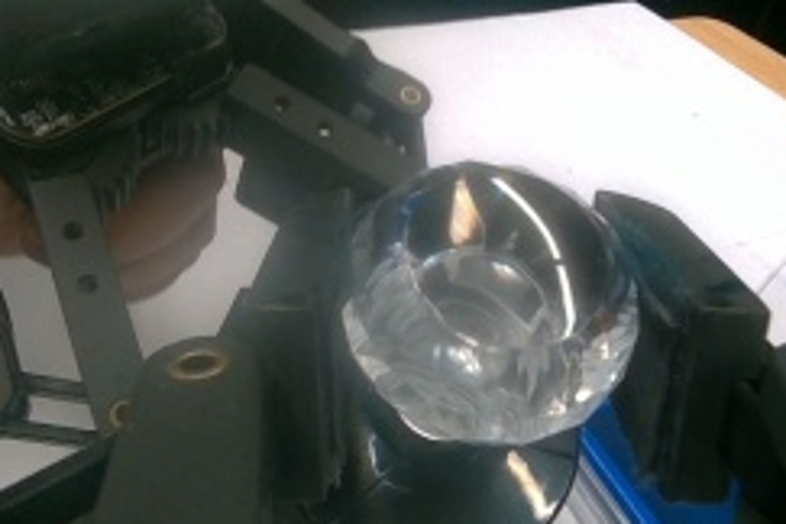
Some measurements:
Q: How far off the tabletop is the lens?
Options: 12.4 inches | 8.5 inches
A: 8.5 inches
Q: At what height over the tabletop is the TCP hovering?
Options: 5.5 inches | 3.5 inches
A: 5.5 inches
